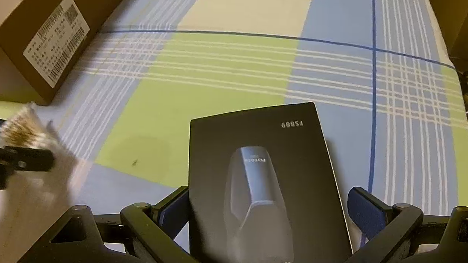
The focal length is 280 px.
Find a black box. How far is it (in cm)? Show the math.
Location: (264, 194)
Endpoints: (189, 199), (336, 185)
Size in the image = sqrt((336 - 189)**2 + (199 - 185)**2) = 148 px
Real size ~ 7.0 cm
Depth = focal length * real size / size in the image = 280 * 7.0 / 148 = 13.2 cm
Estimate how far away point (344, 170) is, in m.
0.19
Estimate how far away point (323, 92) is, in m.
0.23
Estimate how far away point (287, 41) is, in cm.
26.9
